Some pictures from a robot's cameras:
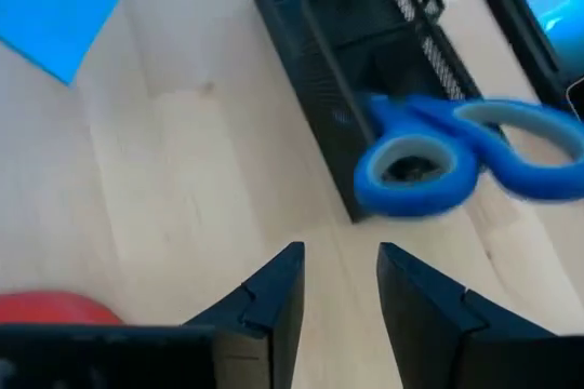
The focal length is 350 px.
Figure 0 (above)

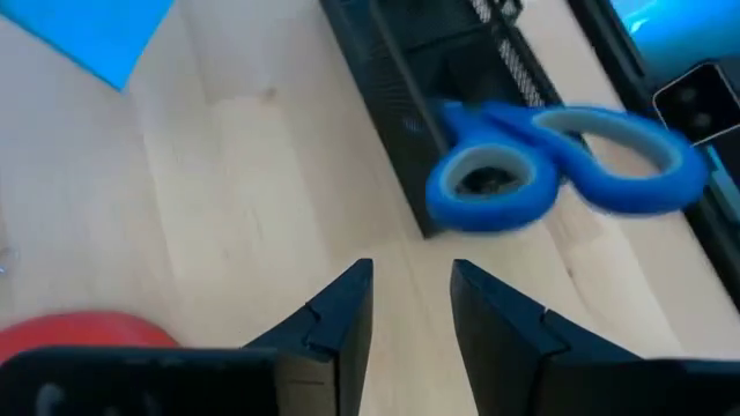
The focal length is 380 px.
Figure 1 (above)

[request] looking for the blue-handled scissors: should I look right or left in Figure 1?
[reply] Right
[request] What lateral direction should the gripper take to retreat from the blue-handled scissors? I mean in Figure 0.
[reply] Left
